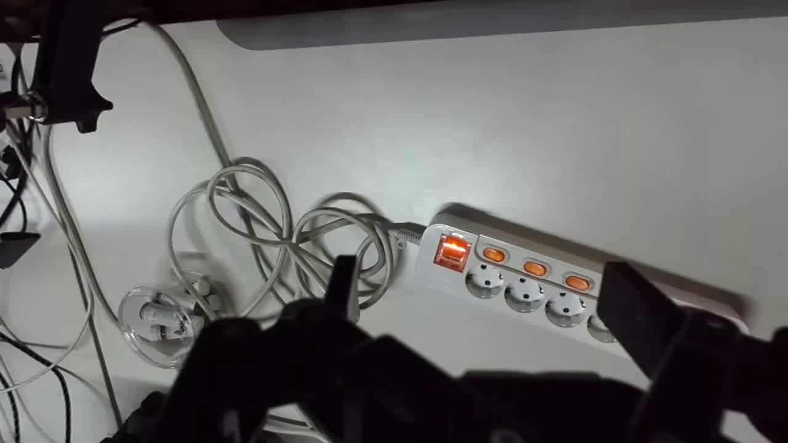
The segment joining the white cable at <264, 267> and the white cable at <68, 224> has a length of 32 centimeters.
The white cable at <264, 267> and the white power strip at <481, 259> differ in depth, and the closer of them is the white power strip.
